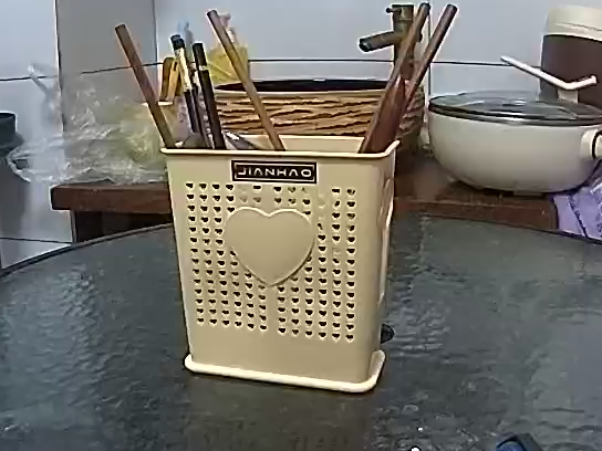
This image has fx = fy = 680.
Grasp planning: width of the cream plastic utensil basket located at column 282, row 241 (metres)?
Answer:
0.134 m.
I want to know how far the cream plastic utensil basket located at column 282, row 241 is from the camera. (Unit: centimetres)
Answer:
41.9 cm.
